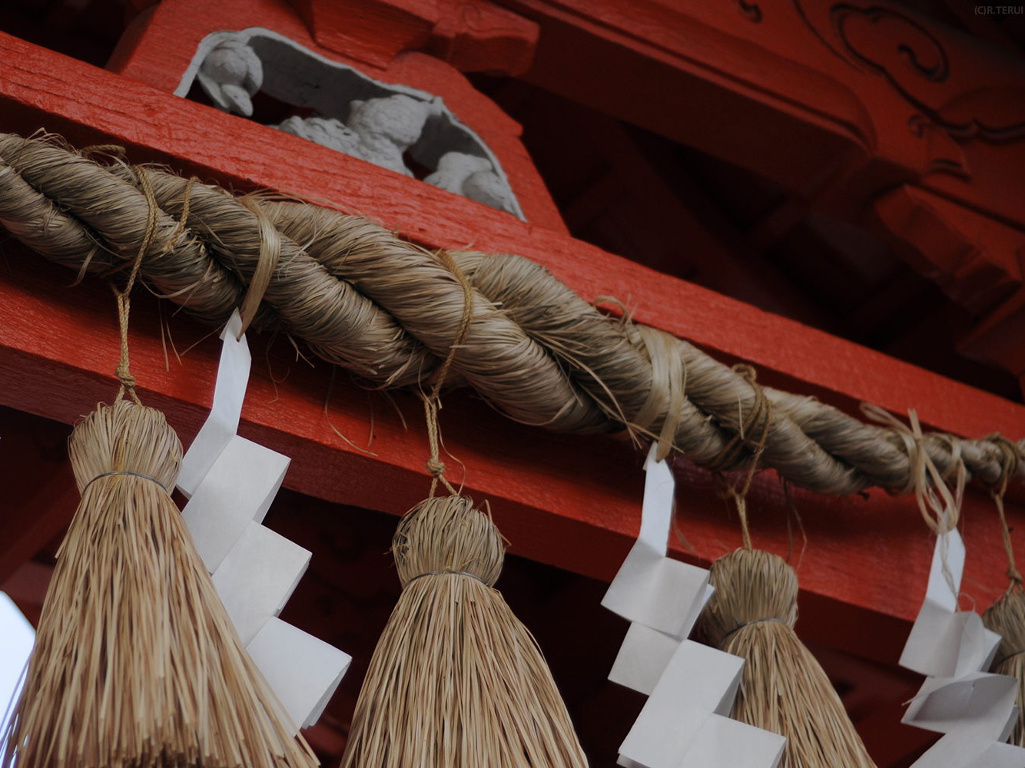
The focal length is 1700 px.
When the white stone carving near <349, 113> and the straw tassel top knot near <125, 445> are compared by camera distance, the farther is the white stone carving.
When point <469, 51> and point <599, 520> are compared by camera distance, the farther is point <469, 51>.
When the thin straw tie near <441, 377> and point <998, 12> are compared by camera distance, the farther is point <998, 12>.
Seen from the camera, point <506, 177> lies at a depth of 6.3 feet.
